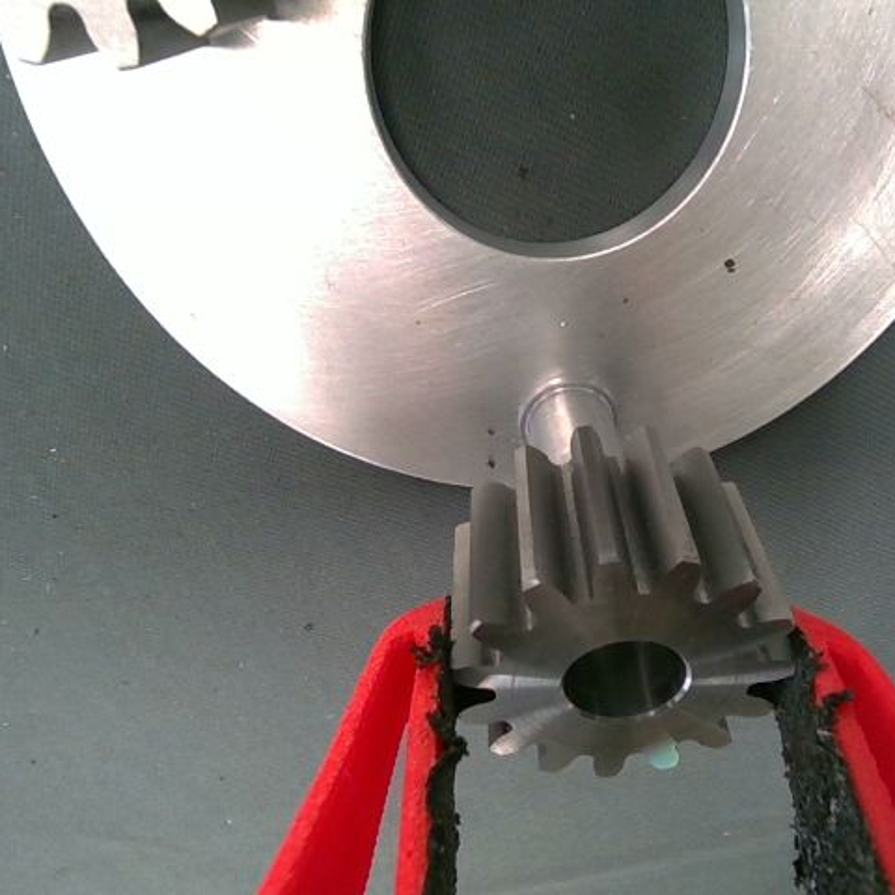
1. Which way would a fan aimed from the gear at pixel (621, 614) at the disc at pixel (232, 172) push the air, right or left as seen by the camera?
Left.
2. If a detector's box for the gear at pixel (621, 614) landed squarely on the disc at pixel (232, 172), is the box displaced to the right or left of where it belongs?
Left.
